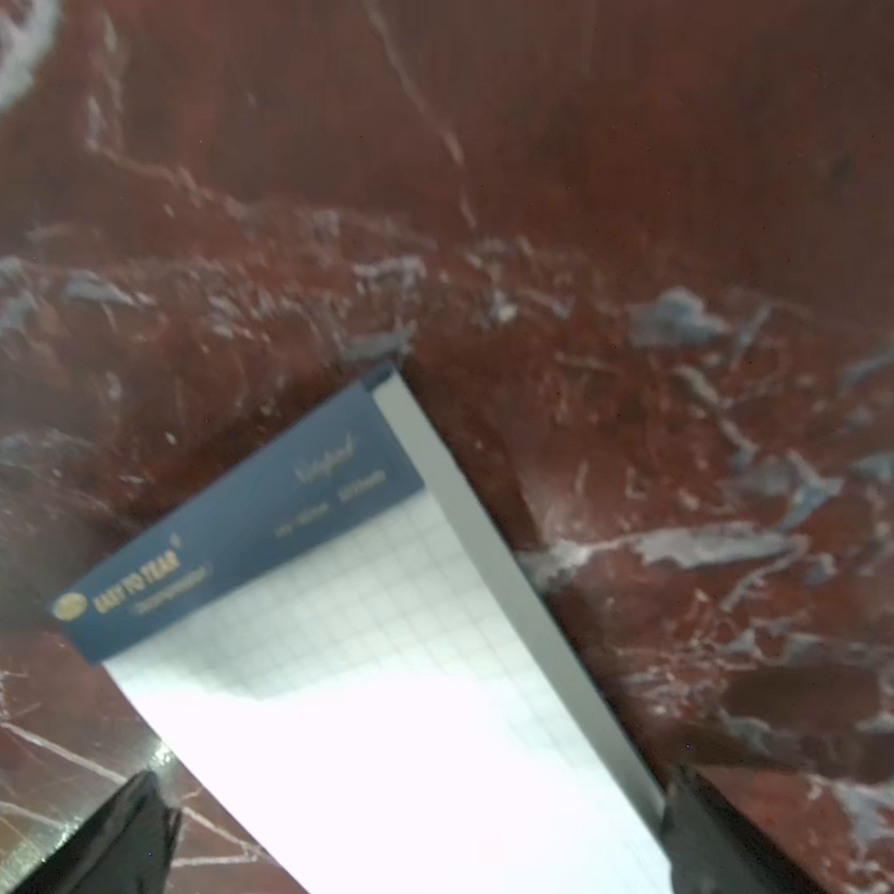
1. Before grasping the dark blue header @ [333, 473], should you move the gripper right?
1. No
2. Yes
1. No
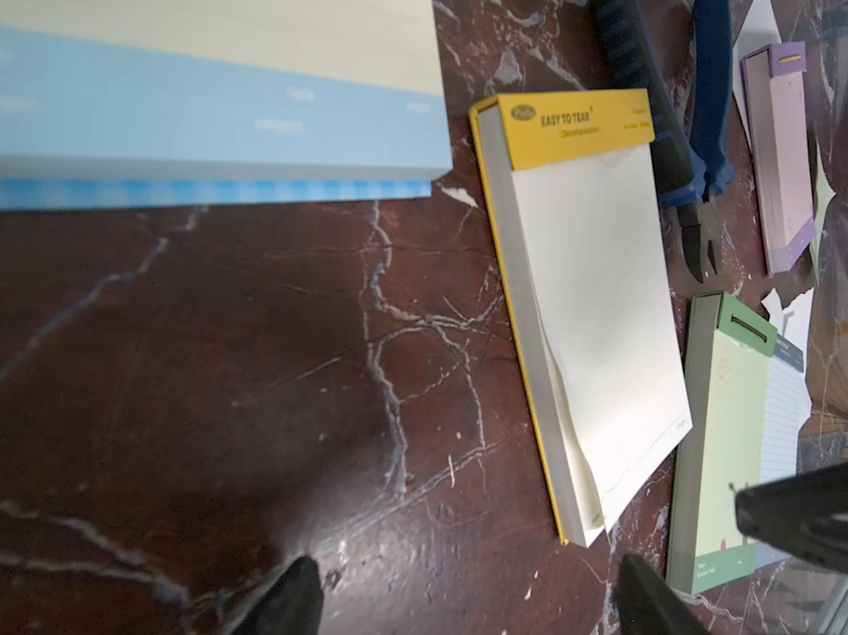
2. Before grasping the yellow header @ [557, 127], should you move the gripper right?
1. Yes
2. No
1. Yes
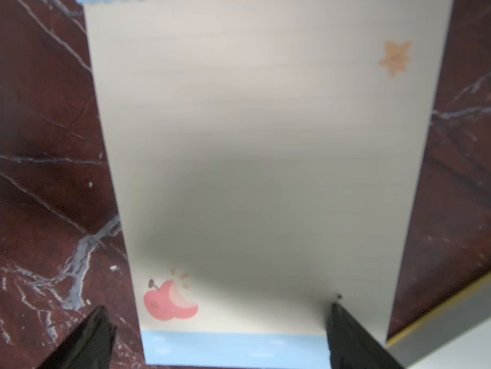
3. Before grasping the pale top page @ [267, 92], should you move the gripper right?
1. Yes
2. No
1. Yes
